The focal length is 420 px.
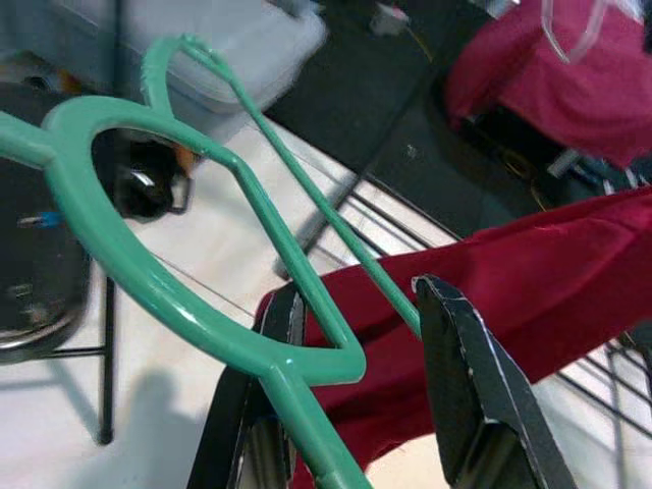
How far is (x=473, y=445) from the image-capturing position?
68 millimetres

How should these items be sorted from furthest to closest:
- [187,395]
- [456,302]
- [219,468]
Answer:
1. [187,395]
2. [456,302]
3. [219,468]

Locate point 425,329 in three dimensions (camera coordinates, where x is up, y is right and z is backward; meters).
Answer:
(-0.021, 0.022, -0.099)

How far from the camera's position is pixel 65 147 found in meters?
0.066

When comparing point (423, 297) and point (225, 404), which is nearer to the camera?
point (225, 404)

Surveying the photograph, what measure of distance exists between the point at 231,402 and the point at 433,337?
4.6cm

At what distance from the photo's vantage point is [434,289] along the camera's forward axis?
0.097 meters

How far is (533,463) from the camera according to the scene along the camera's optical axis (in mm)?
61

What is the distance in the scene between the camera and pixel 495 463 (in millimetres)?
67

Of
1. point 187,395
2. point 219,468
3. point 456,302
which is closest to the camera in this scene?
point 219,468

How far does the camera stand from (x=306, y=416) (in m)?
0.065

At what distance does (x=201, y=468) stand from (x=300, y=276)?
5.4 centimetres

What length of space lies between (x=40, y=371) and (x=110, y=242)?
0.845 m

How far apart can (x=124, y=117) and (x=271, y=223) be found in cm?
4.7

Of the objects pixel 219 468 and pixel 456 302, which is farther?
pixel 456 302

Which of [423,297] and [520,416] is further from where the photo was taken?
[423,297]

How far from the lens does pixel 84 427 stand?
2.296 feet

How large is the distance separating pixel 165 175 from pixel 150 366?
406 millimetres

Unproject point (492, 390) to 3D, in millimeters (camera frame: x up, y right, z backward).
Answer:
(-25, 27, -70)

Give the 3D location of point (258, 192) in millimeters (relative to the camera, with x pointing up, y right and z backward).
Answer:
(15, -22, -127)

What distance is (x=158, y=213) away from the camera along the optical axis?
911 millimetres

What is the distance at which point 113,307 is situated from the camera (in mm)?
664

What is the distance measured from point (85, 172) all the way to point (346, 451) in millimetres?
60
